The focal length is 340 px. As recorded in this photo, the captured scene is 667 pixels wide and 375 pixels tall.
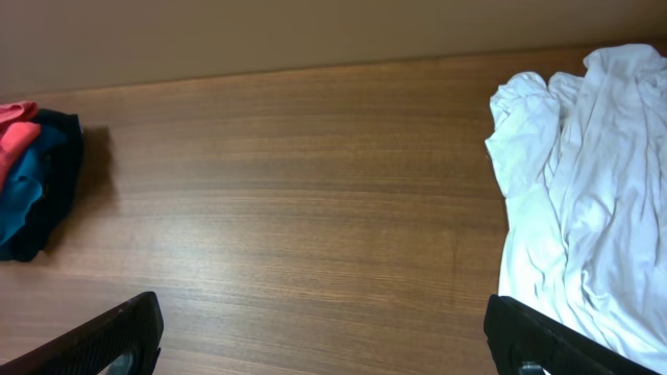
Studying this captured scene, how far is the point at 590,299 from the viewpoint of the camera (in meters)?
0.36

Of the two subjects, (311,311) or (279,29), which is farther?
(279,29)

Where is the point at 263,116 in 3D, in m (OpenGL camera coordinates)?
(-0.114, 0.120, -0.574)

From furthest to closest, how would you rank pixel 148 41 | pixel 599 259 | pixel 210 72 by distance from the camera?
pixel 210 72 → pixel 148 41 → pixel 599 259

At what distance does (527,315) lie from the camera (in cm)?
7.7

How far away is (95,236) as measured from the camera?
0.55 m

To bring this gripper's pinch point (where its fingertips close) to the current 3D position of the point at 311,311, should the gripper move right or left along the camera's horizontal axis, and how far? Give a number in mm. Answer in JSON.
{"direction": "left", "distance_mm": 24}

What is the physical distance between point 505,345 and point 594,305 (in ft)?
1.21

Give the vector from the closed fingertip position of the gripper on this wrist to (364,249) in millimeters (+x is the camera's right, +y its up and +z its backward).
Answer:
(45, -48, -351)

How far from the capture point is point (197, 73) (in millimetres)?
635

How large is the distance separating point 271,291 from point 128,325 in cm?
38.7

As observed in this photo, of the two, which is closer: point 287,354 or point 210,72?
point 287,354

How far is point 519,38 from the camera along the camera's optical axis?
1.628 ft

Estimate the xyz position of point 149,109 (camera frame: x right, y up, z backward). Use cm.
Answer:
(-34.5, 14.6, -64.1)

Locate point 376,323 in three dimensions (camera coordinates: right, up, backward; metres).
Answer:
(0.056, -0.165, -0.406)

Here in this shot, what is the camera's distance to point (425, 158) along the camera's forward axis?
0.48m

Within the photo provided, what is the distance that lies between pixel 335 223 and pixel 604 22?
463mm

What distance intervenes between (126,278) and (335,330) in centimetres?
32.7

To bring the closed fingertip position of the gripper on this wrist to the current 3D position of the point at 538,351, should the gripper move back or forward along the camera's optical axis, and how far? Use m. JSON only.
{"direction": "back", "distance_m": 0.021}

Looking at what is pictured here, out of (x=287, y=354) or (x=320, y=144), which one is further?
(x=320, y=144)

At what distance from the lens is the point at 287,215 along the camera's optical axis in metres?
0.49

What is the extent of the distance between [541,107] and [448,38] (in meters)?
0.17

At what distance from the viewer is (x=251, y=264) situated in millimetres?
470

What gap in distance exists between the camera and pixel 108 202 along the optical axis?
57.1 centimetres

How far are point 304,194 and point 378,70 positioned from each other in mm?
244

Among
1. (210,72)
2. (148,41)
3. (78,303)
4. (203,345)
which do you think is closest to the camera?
(203,345)

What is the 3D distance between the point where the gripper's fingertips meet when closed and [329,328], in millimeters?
350
